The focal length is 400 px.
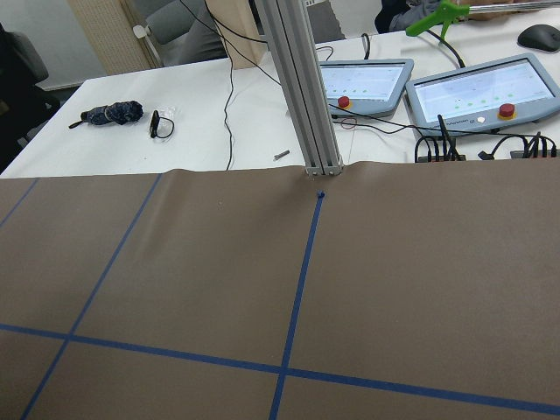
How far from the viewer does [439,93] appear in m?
0.97

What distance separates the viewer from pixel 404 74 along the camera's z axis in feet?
3.45

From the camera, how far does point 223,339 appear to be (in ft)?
2.03

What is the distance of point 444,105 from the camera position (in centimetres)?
93.4

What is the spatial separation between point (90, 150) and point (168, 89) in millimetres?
345

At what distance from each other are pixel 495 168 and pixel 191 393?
0.60m

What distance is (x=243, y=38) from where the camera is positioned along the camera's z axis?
130.7 cm

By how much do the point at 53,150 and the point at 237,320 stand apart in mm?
1096

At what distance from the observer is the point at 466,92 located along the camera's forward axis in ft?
3.09

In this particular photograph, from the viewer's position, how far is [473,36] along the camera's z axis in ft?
3.67

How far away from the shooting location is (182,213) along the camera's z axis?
0.83 meters

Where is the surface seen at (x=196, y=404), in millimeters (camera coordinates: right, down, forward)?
(-118, 274, 565)

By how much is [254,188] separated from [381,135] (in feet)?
1.17

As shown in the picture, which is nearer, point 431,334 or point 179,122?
point 431,334

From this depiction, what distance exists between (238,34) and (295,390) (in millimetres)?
1113

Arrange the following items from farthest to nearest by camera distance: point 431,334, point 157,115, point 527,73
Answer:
point 157,115 → point 527,73 → point 431,334

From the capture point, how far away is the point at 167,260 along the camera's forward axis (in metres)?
0.76

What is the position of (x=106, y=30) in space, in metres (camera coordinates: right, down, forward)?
(-1.124, -1.149, 2.598)

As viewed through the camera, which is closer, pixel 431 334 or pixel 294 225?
pixel 431 334

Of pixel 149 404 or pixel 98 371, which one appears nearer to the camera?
pixel 149 404

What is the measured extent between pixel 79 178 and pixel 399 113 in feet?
2.69

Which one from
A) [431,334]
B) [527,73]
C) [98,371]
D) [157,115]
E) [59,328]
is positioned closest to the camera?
[431,334]

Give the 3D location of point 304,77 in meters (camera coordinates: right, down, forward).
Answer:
(0.036, -0.202, 0.623)
